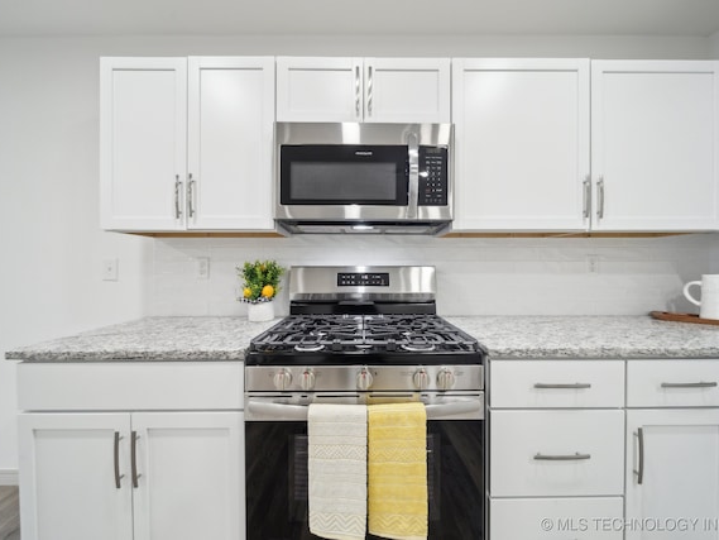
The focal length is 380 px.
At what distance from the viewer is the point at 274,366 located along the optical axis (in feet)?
4.38

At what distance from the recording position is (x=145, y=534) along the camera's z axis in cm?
134

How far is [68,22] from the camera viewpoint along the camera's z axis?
200 cm

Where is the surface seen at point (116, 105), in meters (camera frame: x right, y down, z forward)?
(-1.08, -0.73, 1.72)

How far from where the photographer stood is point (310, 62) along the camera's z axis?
5.57ft

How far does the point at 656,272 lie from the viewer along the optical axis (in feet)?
6.83

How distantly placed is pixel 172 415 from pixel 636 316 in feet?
7.53

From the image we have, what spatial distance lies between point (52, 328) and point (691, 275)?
3.54 metres

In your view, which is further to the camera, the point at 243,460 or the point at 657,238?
the point at 657,238

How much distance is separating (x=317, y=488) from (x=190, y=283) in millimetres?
1335

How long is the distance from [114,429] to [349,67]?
170 centimetres

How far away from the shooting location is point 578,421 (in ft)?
4.34

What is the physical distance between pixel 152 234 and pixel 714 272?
299 centimetres

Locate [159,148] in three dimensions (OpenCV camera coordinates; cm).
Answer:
(-90, -55, 173)

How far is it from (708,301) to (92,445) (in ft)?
8.67

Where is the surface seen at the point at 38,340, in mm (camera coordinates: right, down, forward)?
(-1776, 392, 2141)

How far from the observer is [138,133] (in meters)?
1.73

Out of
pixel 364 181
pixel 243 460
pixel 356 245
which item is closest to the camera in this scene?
pixel 243 460

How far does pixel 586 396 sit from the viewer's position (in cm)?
132

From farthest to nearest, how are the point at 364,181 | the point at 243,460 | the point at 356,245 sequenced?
the point at 356,245, the point at 364,181, the point at 243,460

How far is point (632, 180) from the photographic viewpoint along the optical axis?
5.63ft

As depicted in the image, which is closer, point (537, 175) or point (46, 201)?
point (537, 175)
